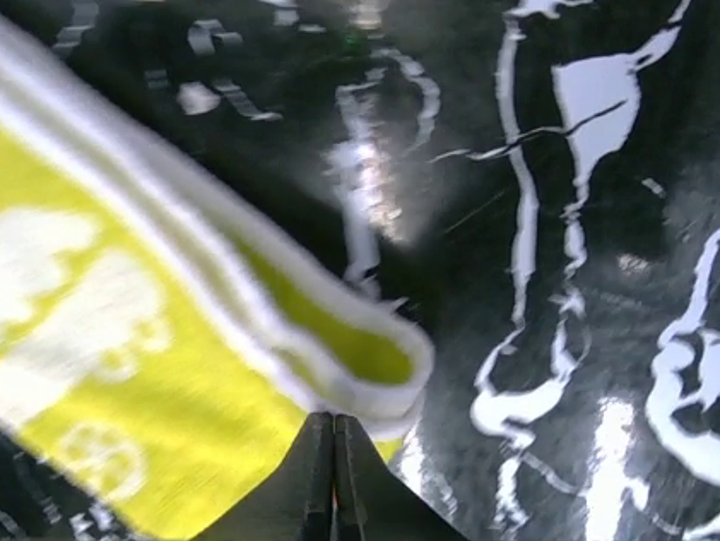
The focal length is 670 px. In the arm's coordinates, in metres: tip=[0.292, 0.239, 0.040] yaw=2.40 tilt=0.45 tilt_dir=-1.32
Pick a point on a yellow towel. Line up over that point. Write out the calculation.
Yellow towel: pixel (31, 250)
Where the gripper would land: (361, 380)
Error right in the picture ~ -0.087 m
Error up in the picture ~ 0.023 m
Picture right, in the arm's axes = (cos(yaw), sin(yaw)) = (cos(2.40), sin(2.40)) = (-0.737, 0.675)
Picture up, in the arm's axes = (-sin(yaw), cos(yaw)) = (-0.675, -0.737)
Move = error right * picture right + error up * picture up = -0.087 * (-0.737, 0.675) + 0.023 * (-0.675, -0.737) = (0.049, -0.076) m
Target = tip + move = (0.292, 0.239) + (0.049, -0.076) = (0.341, 0.163) m
Length of the move = sqrt(0.049**2 + (-0.076)**2) = 0.090 m
Already lined up (within 0.02 m)? 0.090 >= 0.02, so no
